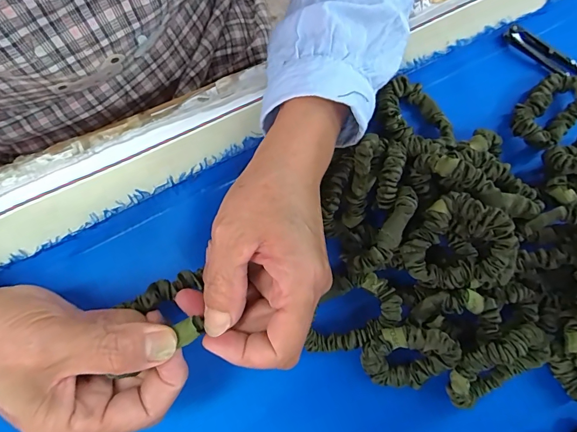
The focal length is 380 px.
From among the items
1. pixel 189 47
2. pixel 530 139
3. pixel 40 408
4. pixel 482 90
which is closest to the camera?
pixel 40 408

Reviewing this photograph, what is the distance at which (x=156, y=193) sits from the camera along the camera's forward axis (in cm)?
28.4

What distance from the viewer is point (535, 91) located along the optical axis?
30.6 centimetres

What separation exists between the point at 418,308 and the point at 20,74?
11.60 inches

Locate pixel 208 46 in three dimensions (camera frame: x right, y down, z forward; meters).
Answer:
(-0.076, -0.163, 0.364)

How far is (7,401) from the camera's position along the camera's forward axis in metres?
0.180

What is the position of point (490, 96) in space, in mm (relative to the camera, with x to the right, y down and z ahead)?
(175, -103, 329)

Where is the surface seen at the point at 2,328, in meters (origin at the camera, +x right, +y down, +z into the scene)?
(-0.138, 0.054, 0.183)

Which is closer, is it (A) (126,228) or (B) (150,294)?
(B) (150,294)

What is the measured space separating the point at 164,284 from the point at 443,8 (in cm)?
31.7

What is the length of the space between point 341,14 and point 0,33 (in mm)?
196

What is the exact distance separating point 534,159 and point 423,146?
0.379 feet

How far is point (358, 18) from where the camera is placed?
25.4cm

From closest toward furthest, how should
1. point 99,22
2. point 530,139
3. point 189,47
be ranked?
point 99,22 → point 530,139 → point 189,47

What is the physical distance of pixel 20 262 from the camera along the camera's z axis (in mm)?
267

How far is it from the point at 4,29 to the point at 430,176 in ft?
0.881

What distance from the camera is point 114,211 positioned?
279 mm

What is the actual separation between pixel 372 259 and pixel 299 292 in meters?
0.072

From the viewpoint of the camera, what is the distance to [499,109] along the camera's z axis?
0.327m

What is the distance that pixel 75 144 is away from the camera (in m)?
0.293

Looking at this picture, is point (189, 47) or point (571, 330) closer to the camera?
point (571, 330)

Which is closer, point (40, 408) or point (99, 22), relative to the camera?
point (40, 408)

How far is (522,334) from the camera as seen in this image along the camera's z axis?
24.7cm
